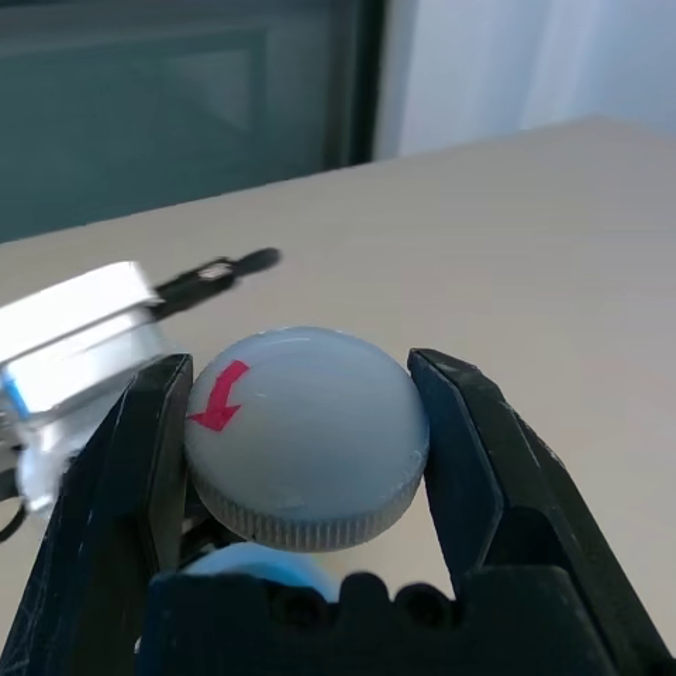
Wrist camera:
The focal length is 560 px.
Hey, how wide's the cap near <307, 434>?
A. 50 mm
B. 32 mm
A.
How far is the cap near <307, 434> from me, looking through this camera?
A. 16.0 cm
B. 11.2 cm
B.
